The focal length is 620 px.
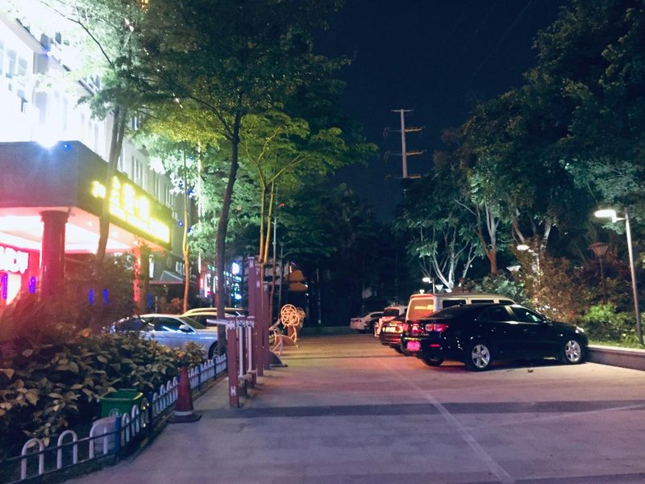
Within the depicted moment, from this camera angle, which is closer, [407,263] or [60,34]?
[60,34]

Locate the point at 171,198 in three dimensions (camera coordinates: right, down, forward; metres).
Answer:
(-7.97, -2.32, 32.75)

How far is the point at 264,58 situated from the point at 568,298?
11879 mm

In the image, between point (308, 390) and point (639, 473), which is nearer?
point (639, 473)

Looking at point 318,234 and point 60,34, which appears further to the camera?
point 318,234

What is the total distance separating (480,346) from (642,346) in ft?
14.7

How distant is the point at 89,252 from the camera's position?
70.1 feet

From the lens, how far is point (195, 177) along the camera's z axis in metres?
25.1

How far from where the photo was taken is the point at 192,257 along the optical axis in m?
33.2

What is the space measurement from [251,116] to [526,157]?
791 centimetres

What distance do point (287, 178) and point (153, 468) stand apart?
17.2m

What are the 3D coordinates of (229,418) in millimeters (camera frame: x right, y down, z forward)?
(-1294, 2447, 8625)

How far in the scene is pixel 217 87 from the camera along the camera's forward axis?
537 inches

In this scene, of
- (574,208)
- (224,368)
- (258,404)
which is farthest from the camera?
(574,208)

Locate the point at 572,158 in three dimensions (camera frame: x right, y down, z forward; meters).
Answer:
(6.66, -2.23, 16.58)

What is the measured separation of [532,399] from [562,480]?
4.29 m

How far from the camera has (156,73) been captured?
13789mm

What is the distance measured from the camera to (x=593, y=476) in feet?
18.5

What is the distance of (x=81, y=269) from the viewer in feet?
37.6

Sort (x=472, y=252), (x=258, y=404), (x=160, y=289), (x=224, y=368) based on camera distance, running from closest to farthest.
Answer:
(x=258, y=404) < (x=224, y=368) < (x=160, y=289) < (x=472, y=252)

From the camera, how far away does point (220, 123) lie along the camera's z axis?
15.9 metres

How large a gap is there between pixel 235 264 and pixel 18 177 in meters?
32.4

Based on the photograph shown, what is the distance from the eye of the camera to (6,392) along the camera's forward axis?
635 cm
